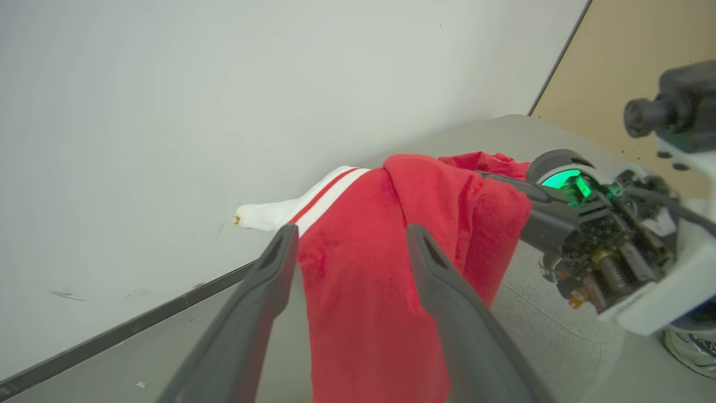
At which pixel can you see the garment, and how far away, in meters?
(363, 291), 0.137 meters

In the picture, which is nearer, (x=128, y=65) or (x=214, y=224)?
(x=128, y=65)

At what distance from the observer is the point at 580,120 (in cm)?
129.4

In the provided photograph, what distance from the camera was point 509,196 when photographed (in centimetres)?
14.2

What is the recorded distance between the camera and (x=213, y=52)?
0.37 metres

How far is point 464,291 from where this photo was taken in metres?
0.07

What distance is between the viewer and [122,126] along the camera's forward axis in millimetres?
345

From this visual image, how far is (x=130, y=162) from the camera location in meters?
0.37

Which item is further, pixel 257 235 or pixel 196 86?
pixel 257 235

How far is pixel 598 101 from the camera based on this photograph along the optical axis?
1226mm

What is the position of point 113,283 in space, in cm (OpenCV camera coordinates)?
(-41.6, 15.6, 45.1)

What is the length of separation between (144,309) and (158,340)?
0.221 feet

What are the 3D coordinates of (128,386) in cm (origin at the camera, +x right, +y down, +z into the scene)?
(-40.2, 34.3, 45.5)

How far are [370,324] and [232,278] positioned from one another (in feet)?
1.99

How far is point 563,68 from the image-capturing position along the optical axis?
4.345 ft

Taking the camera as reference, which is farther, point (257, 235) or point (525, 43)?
point (525, 43)

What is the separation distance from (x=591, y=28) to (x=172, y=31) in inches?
65.76

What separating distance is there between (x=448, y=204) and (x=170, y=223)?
1.622ft
